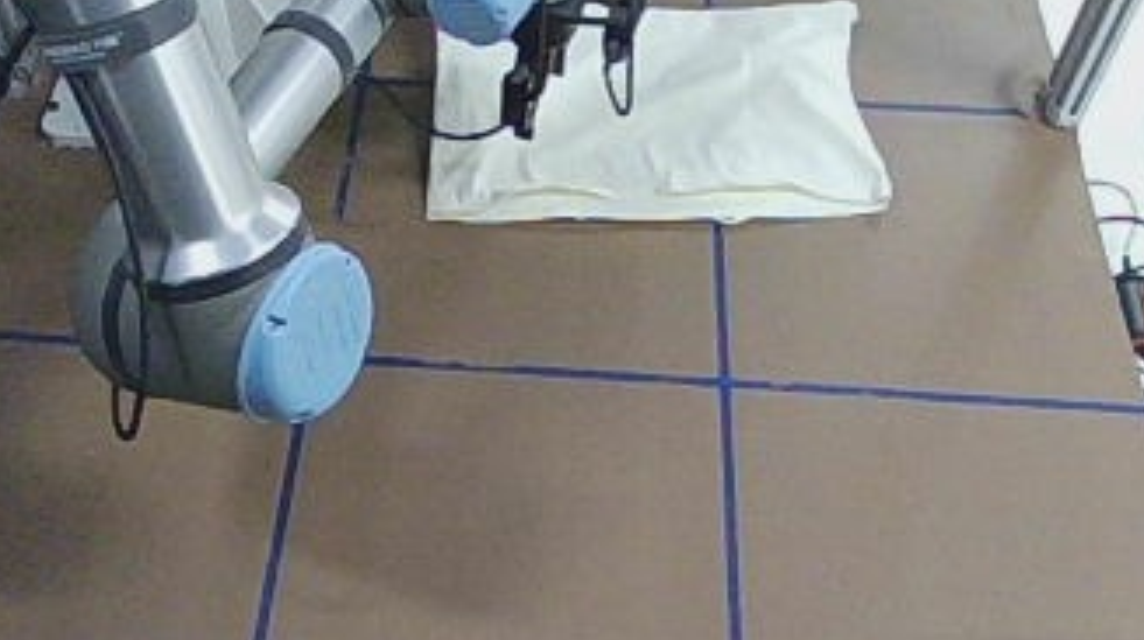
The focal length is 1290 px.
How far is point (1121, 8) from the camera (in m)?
1.30
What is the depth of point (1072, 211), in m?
1.36
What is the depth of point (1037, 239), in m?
1.34
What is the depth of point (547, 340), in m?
1.26
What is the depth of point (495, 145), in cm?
139.1
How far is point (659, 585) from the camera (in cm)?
110.8
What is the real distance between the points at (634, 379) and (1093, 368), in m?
0.44
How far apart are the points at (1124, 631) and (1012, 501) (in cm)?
14.3
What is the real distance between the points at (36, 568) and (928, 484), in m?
0.80
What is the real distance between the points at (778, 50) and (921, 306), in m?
0.36
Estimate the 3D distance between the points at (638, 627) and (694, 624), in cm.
4.7
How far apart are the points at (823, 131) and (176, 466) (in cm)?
77.4
